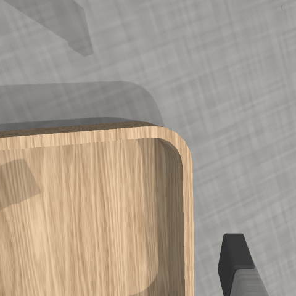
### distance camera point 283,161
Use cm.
I'd say 26.5cm.

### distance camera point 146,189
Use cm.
I'd say 22.9cm.

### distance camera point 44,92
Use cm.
I'd say 20.0cm.

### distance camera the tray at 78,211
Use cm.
I'd say 21.6cm.

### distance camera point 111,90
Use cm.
I'd say 21.3cm.

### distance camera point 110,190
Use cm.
I'd say 22.1cm.

